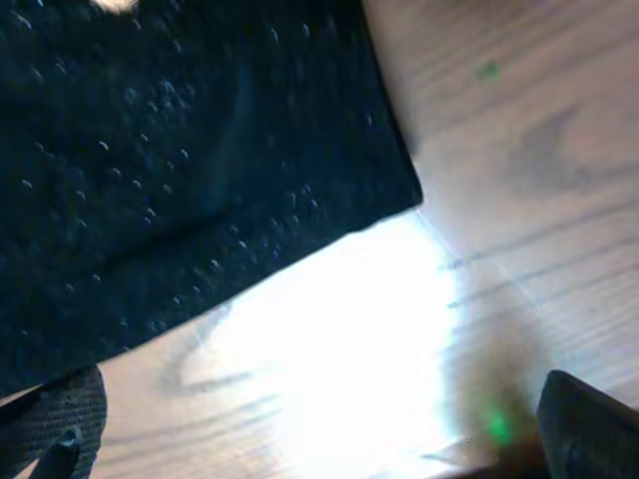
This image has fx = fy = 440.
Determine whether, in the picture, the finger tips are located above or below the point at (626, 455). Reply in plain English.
In the picture, the finger tips are above the point at (626, 455).

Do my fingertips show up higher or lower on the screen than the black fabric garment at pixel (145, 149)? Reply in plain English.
The fingertips are lower in the photo.

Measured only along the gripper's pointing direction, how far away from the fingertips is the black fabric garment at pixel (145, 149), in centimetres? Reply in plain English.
13.2 centimetres in the pointing direction.

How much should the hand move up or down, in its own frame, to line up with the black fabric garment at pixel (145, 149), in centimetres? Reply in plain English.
Shift 2.5 centimetres up to line up.

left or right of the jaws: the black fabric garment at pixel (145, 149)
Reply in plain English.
For the black fabric garment at pixel (145, 149), it's left.

